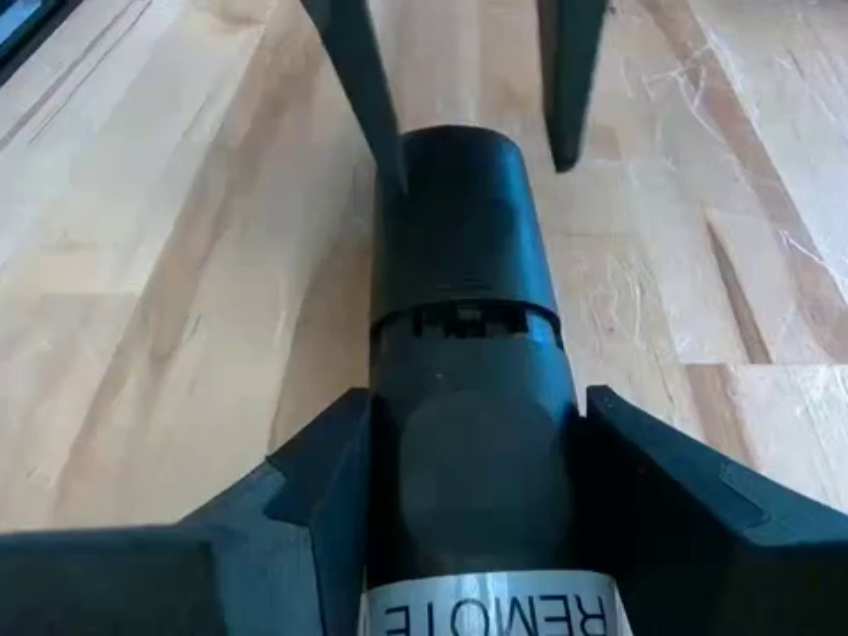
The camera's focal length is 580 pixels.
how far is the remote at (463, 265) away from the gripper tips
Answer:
0.030 meters.
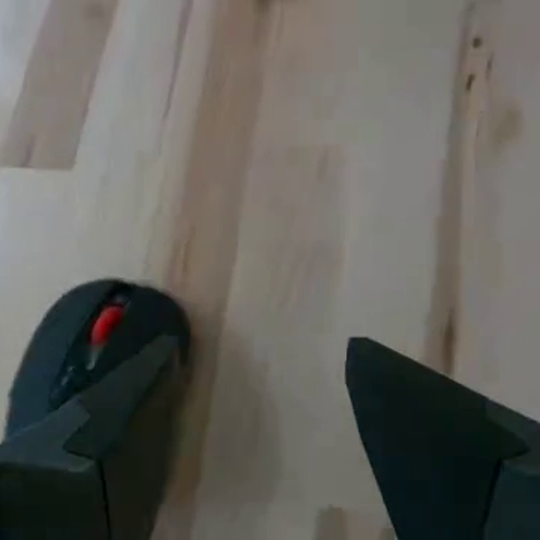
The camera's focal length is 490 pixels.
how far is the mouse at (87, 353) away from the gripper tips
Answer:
0.083 meters.
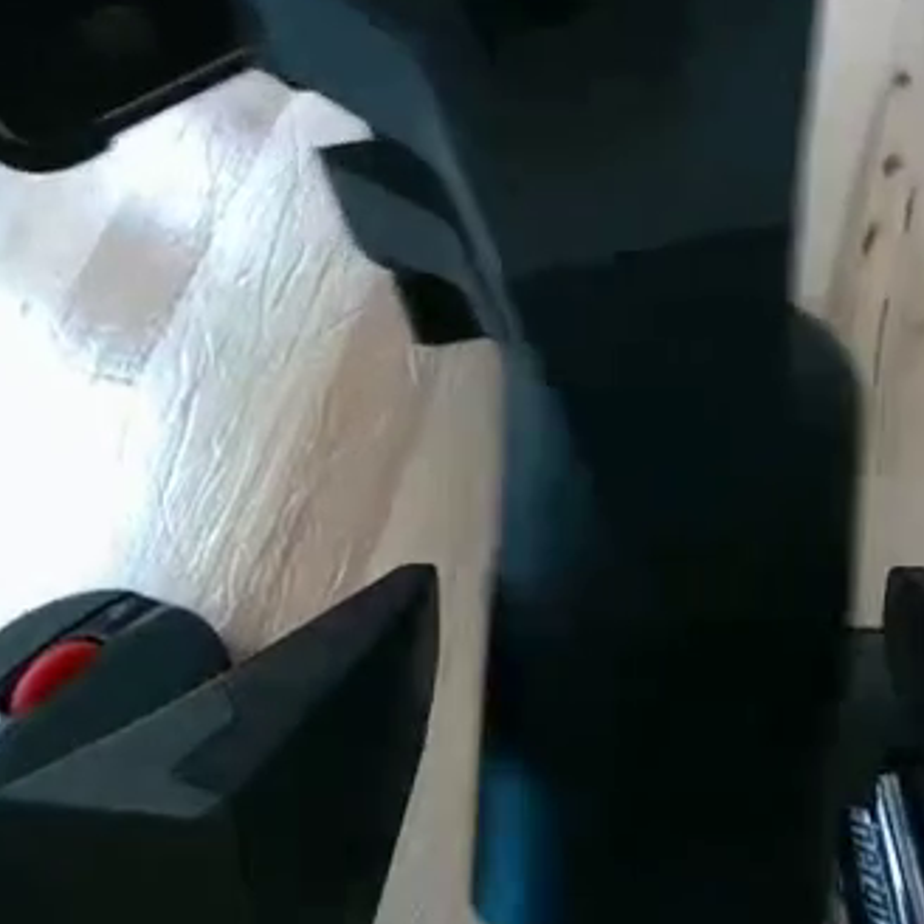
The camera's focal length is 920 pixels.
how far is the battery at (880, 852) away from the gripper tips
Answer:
0.049 meters.
